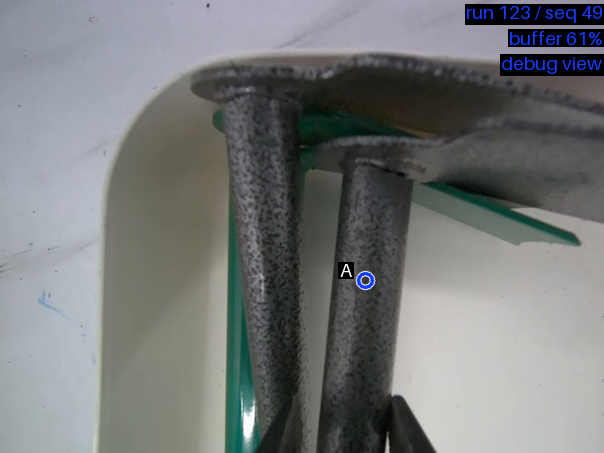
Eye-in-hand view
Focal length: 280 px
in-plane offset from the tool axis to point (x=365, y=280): 10 mm right and 45 mm up
